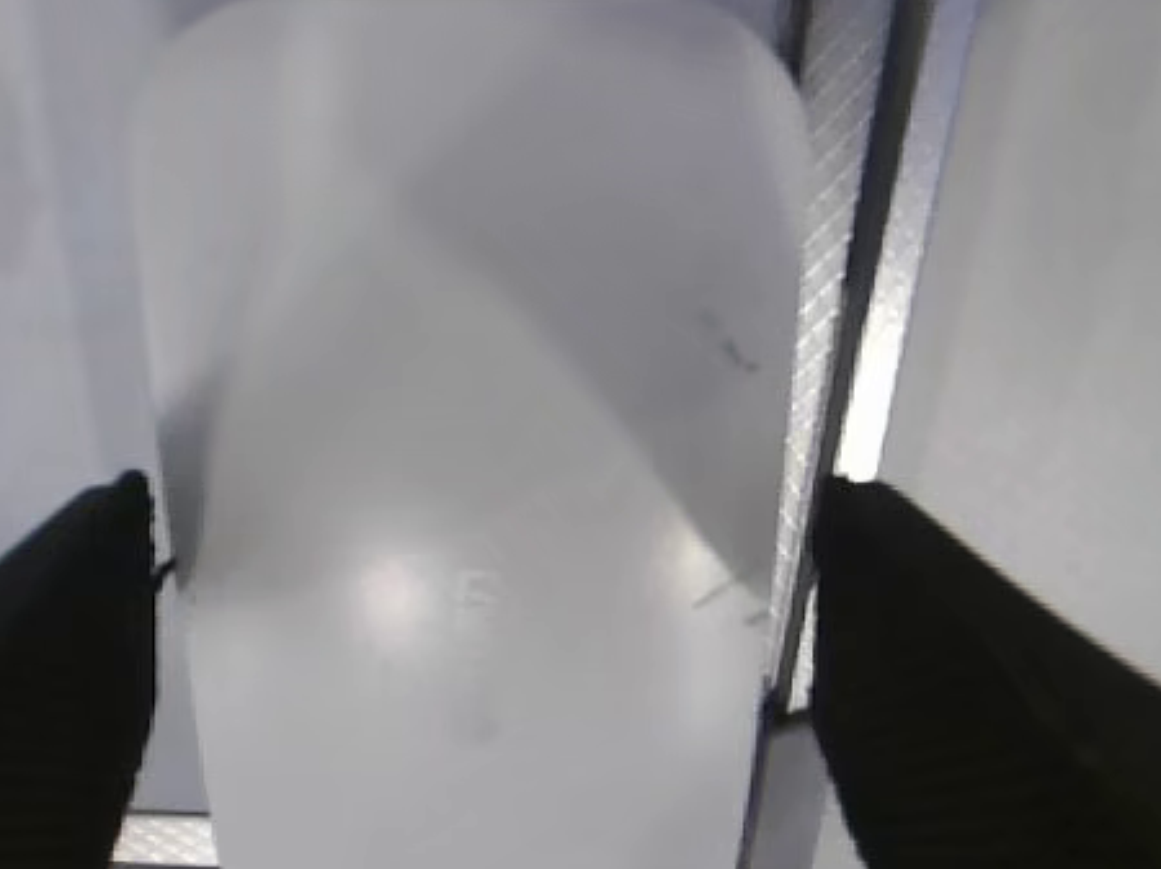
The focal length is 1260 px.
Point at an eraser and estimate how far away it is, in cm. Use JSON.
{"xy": [470, 452], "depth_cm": 12.4}
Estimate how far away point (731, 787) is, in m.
0.14
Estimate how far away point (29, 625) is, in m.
0.09
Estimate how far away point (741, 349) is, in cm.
12.0
